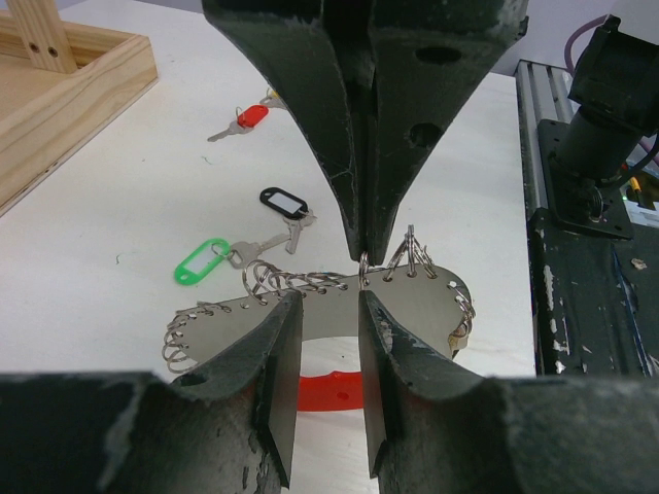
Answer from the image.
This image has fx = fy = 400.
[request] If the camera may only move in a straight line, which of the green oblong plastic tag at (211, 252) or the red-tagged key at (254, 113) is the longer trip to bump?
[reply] The red-tagged key
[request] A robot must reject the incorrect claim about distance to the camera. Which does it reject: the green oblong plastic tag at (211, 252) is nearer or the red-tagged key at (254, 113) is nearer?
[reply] The red-tagged key is nearer
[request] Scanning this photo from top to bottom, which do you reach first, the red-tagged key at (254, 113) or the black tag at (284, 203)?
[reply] The red-tagged key
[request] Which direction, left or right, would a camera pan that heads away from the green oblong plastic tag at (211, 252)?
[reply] Right
